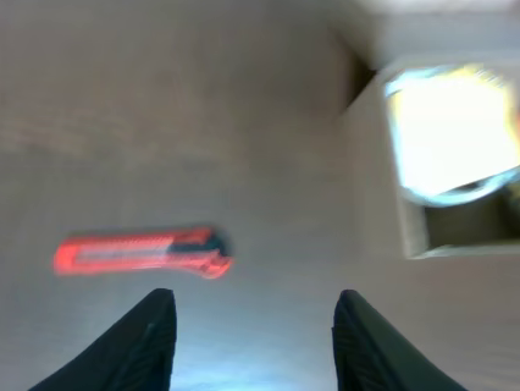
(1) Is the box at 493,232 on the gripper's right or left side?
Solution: Right
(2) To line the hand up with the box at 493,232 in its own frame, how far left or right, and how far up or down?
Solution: 0.228 meters right, then 0.142 meters down
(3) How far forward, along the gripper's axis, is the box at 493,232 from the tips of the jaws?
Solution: 0.237 meters
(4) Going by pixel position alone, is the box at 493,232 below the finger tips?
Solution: No
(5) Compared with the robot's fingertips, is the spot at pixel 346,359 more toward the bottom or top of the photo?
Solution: Bottom
